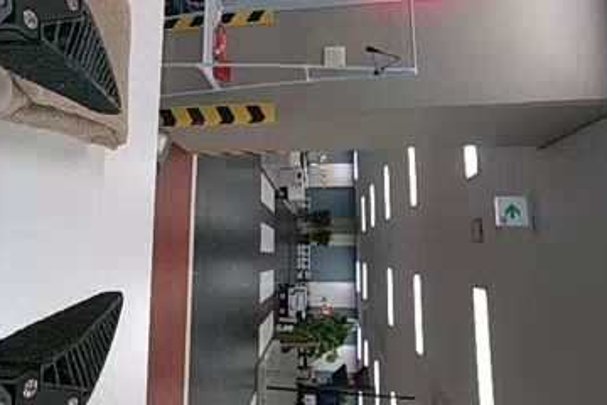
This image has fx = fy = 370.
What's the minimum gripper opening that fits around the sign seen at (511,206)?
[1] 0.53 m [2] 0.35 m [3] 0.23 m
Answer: [3] 0.23 m
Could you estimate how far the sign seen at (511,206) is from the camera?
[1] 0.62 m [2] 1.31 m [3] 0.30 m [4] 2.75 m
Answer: [4] 2.75 m
